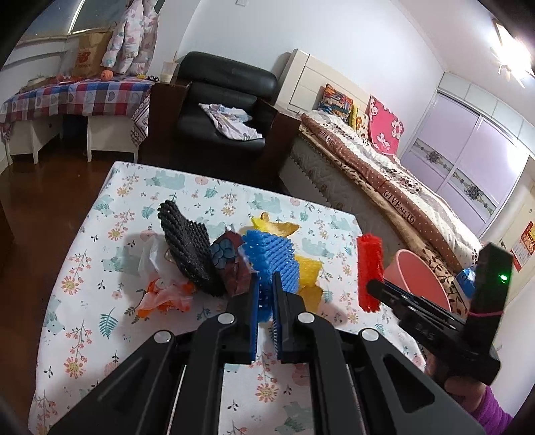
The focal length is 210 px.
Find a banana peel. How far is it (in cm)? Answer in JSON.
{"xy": [279, 228], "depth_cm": 33.1}
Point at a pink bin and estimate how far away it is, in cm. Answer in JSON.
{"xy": [407, 271], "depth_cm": 43.1}
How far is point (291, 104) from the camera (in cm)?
159.1
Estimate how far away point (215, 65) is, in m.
1.18
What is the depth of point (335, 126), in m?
1.28
